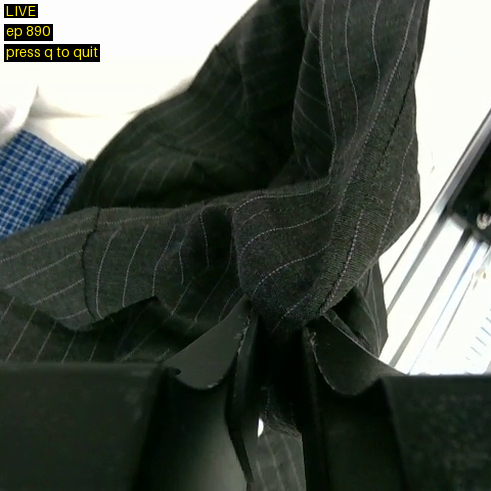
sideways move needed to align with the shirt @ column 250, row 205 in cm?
left: 0.8 cm
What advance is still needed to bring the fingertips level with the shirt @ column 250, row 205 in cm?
roughly 0.6 cm
